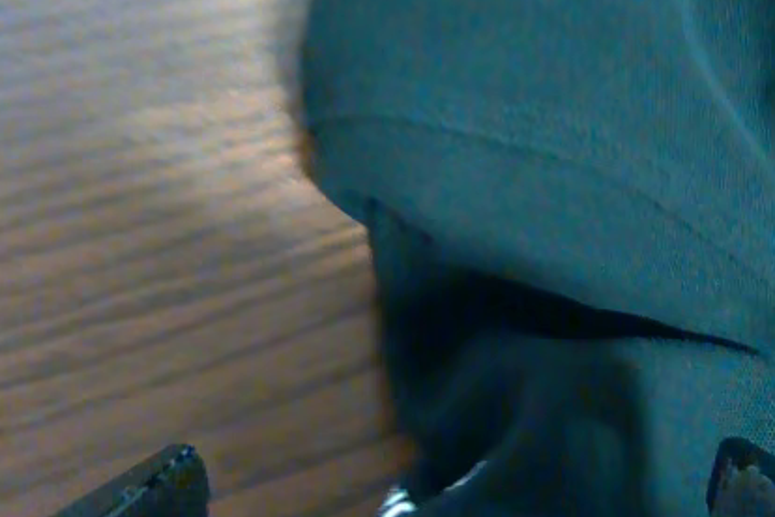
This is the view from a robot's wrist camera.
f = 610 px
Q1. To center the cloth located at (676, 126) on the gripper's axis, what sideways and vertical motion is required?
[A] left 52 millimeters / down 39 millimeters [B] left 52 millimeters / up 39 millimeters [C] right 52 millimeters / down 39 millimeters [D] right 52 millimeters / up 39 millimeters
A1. D

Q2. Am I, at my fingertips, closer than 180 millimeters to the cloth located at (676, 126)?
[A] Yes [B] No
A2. A

